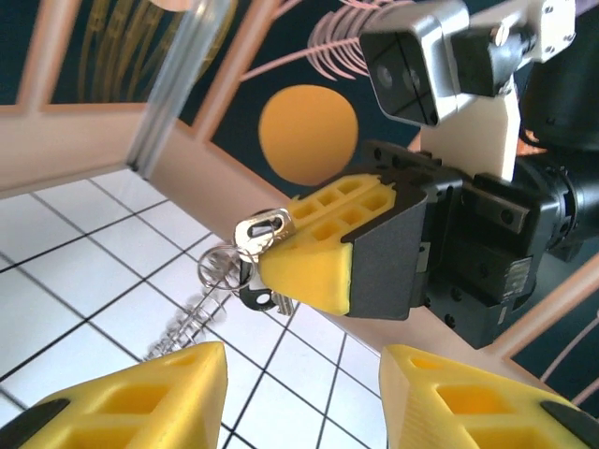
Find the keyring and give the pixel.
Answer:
[217, 267]

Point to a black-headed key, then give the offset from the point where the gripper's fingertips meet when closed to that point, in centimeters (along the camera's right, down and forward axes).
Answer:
[255,297], offset (-2.0, -0.2, 7.1)

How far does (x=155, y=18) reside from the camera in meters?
0.554

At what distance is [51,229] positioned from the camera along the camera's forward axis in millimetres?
470

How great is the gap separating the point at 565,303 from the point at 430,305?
23.99 inches

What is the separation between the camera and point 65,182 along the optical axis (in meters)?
0.553

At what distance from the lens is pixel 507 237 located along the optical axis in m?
0.145

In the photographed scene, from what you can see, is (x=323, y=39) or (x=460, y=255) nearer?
(x=460, y=255)

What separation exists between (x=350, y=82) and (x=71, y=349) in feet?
1.770

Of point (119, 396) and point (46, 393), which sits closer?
point (119, 396)

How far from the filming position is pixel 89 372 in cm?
36.2

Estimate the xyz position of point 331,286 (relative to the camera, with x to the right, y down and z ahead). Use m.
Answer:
(0.013, 0.023, 0.144)

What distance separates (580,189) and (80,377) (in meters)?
0.424

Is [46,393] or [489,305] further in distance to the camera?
[46,393]

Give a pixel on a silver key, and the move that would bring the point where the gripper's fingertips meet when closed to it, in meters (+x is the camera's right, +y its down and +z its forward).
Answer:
[263,229], offset (-0.015, -0.033, 0.057)

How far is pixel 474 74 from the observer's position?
0.132 m

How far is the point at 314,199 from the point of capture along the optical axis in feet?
0.559

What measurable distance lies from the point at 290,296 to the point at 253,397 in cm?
34.6

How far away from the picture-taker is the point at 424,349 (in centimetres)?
72.5

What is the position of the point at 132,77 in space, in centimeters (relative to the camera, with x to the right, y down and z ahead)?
(-26.6, -24.1, 59.2)
